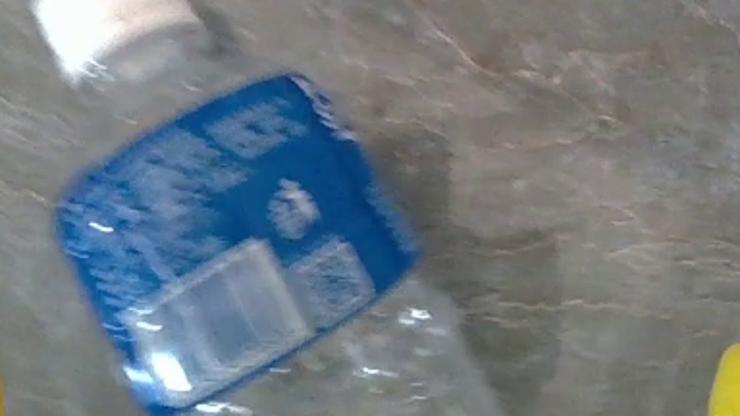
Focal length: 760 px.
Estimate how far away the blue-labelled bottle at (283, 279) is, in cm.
14.2
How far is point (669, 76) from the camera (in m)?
0.192
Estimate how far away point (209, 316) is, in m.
0.128
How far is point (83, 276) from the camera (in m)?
0.138
